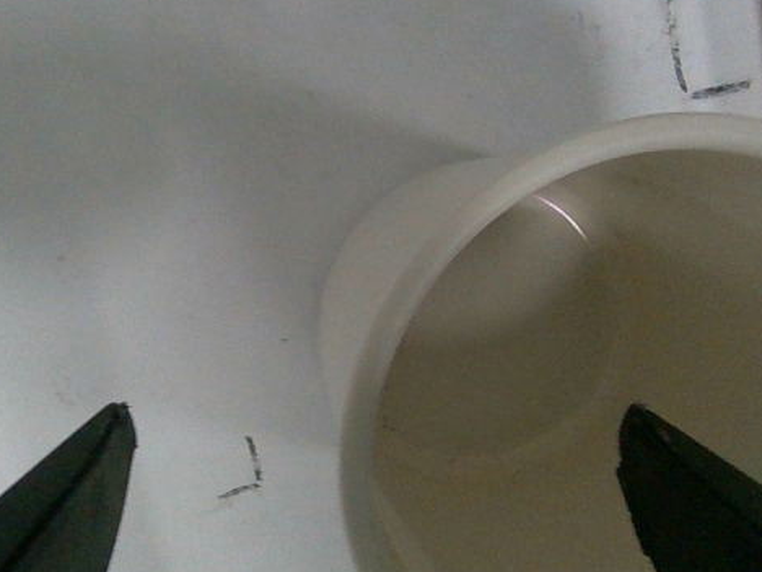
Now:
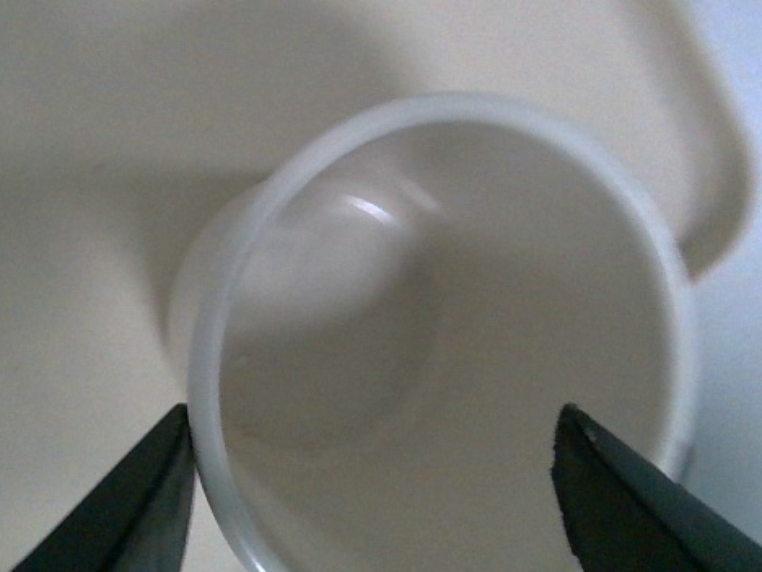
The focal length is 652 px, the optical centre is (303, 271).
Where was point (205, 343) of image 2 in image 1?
moved
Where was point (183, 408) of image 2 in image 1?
on the gripper
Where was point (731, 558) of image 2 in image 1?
on the gripper
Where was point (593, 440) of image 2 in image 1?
on the gripper
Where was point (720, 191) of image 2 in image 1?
out of view
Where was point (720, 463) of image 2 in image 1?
out of view
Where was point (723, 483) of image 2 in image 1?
out of view
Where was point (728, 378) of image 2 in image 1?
out of view
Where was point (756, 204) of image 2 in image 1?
out of view
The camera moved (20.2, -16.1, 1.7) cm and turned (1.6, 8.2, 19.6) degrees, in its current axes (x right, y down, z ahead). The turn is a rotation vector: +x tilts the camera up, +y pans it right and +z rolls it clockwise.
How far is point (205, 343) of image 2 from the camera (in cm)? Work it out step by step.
In image 1: it moved, so can't triangulate
Estimated depth ≈ 9.9 cm
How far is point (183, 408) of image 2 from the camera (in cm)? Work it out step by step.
In image 1: it moves with the camera, so can't triangulate
Estimated depth ≈ 9.7 cm
